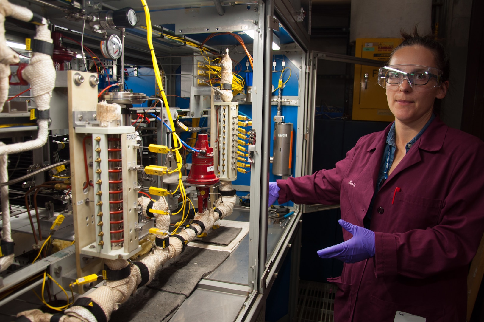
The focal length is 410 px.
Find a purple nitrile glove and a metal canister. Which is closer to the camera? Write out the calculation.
Purple nitrile glove: at (351, 245), depth ≈ 88.3 cm
Metal canister: at (282, 149), depth ≈ 172.7 cm
Comparison: 88.3 < 172.7
Answer: purple nitrile glove
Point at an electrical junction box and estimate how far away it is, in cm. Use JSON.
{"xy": [368, 80], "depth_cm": 196.3}
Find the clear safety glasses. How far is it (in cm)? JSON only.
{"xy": [411, 76], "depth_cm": 92.5}
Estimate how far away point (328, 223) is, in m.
2.086
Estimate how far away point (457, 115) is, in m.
2.150
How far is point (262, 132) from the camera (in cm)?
108.6
